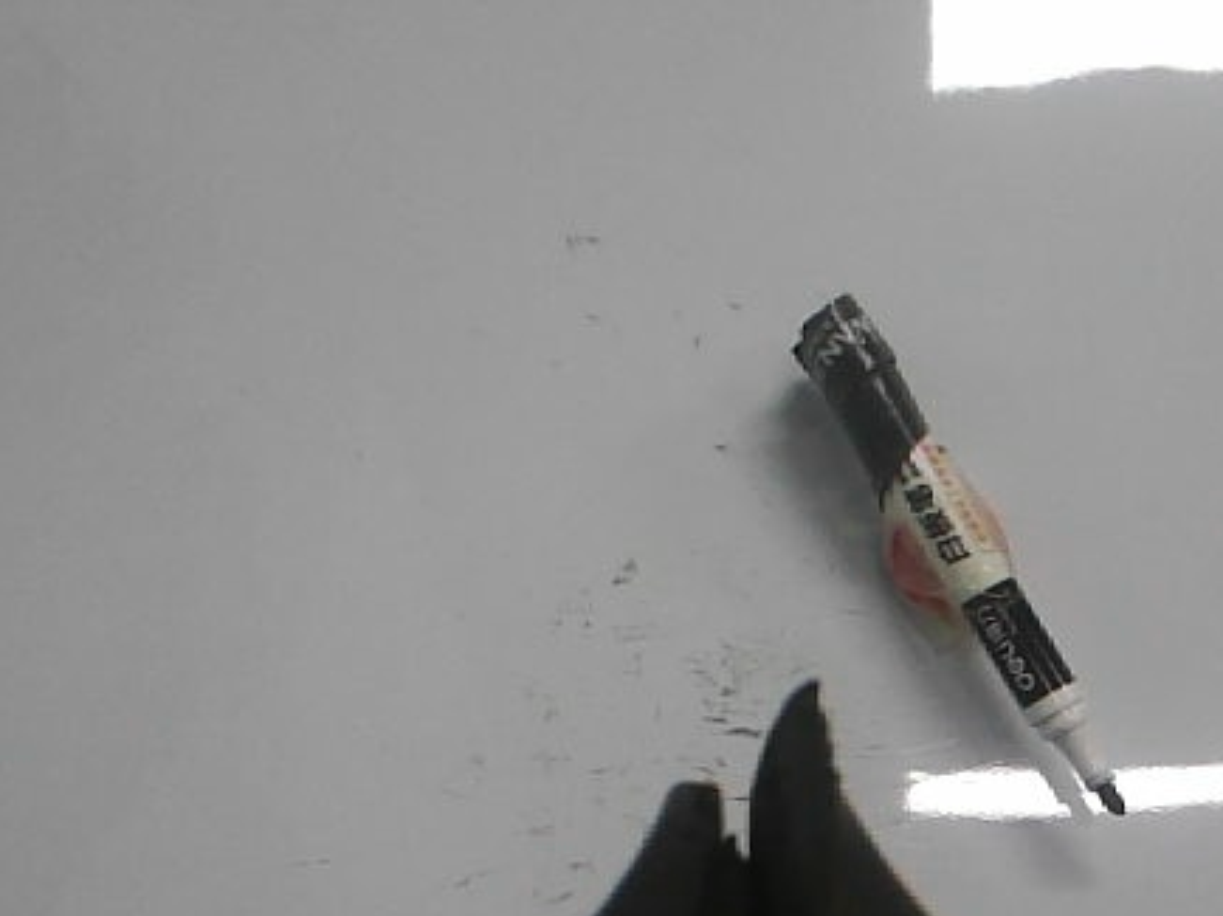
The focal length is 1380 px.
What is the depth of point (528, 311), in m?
0.37
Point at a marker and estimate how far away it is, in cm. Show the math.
Pixel: (942, 534)
Endpoints: (804, 322), (1106, 808)
Apparent size = √((1106 - 804)² + (808 - 322)²) = 572 px
Physical size ≈ 13.7 cm
Depth = focal length · physical size / apparent size = 1380 · 13.7 / 572 = 33.1 cm
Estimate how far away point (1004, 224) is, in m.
0.37
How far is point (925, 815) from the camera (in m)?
0.34
